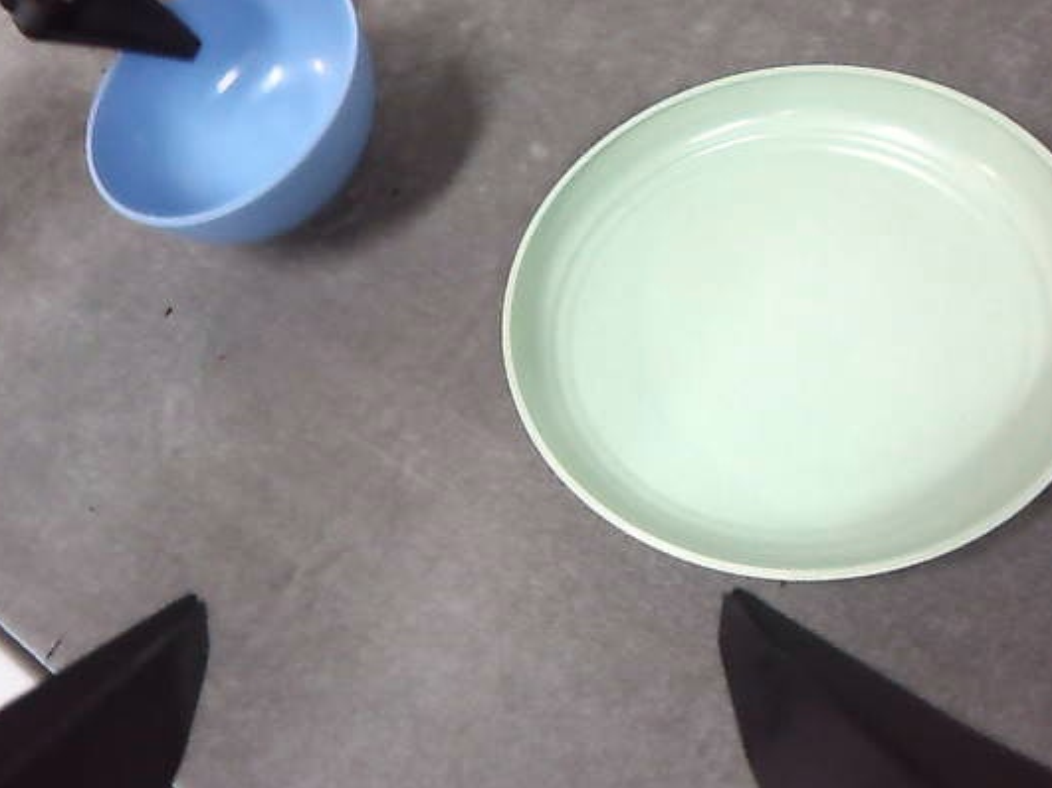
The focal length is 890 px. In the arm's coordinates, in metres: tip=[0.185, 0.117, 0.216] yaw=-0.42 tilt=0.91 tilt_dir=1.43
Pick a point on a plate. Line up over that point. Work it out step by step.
Plate: at (805, 311)
Going straight down, the gripper lands at: (662, 772)
Offset right in the image ≈ 0.069 m
Offset up in the image ≈ 0.155 m
Image right, in the arm's axes = (cos(yaw), sin(yaw)) = (cos(-0.42), sin(-0.42)) = (0.913, -0.408)
Image up, in the arm's axes = (-sin(yaw), cos(yaw)) = (0.408, 0.913)
Move = offset right * image right + offset up * image up = 0.069 * (0.913, -0.408) + 0.155 * (0.408, 0.913) = (0.126, 0.113) m
New position = tip + move = (0.185, 0.117) + (0.126, 0.113) = (0.311, 0.230) m
Length of the move = sqrt(0.126^2 + 0.113^2) = 0.169 m
Lined up to begin with (within 0.02 m)? 0.169 >= 0.02, so no
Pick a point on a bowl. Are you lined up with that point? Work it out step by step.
Bowl: at (230, 105)
Going straight down, the gripper lands at: (662, 772)
Offset right in the image ≈ -0.174 m
Offset up in the image ≈ 0.303 m
Image right, in the arm's axes = (cos(yaw), sin(yaw)) = (cos(-0.42), sin(-0.42)) = (0.913, -0.408)
Image up, in the arm's axes = (-sin(yaw), cos(yaw)) = (0.408, 0.913)
Move = offset right * image right + offset up * image up = -0.174 * (0.913, -0.408) + 0.303 * (0.408, 0.913) = (-0.035, 0.348) m
New position = tip + move = (0.185, 0.117) + (-0.035, 0.348) = (0.150, 0.465) m
Length of the move = sqrt((-0.035)^2 + 0.348^2) = 0.350 m
Lined up (within 0.02 m)? 0.350 >= 0.02, so no
